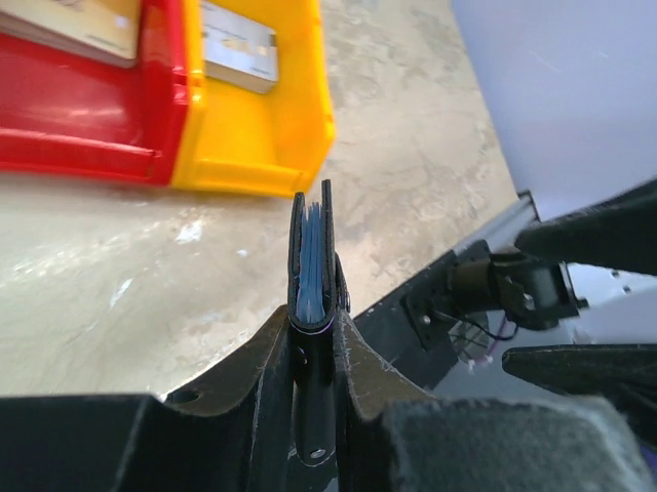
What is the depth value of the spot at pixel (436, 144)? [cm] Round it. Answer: About 56 cm from the camera.
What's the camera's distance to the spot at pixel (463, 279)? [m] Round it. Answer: The depth is 0.49 m.
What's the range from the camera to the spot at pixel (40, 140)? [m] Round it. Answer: 0.23 m from the camera.
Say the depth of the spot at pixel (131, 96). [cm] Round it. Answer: 31 cm or so.
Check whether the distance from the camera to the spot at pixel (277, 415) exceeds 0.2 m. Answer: nope
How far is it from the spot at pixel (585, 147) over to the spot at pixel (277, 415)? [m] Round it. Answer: Straight line: 0.69 m.
